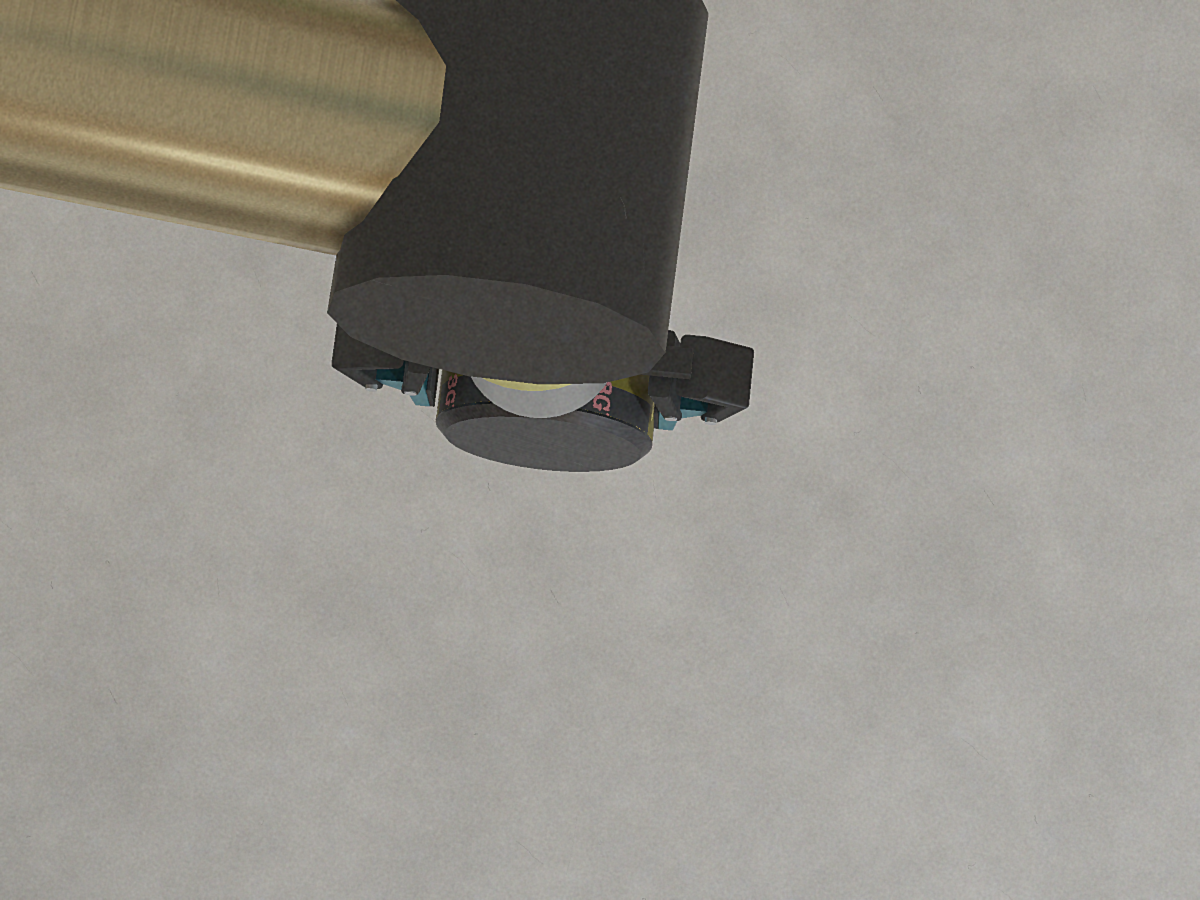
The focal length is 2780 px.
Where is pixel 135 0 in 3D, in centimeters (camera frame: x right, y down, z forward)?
(-13.0, -12.6, 77.9)

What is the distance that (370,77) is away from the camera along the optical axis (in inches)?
31.12

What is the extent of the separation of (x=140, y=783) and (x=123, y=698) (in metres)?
0.043

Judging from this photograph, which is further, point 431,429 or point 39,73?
point 431,429

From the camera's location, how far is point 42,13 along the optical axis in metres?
0.771

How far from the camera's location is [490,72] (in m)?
0.791

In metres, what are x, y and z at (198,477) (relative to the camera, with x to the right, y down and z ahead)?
(-0.199, 0.014, 1.381)

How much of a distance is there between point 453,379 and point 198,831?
0.366 m

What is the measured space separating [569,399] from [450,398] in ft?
0.291

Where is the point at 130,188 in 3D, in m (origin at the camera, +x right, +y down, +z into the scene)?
(-0.134, -0.075, 0.795)

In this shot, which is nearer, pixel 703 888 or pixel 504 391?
pixel 504 391

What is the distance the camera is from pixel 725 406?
3.364 ft

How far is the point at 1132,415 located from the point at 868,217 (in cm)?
16.6

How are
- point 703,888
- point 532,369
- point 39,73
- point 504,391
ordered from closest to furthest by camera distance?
point 39,73
point 532,369
point 504,391
point 703,888

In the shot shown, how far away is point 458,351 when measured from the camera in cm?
84.6

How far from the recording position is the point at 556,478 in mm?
1379

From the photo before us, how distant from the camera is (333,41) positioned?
790 millimetres

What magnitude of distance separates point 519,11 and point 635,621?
603mm

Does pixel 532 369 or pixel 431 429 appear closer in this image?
pixel 532 369

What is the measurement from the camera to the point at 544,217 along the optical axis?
781mm

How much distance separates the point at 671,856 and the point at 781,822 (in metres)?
0.055

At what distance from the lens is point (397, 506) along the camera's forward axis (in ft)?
4.515

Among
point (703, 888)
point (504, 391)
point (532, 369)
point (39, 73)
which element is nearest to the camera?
point (39, 73)
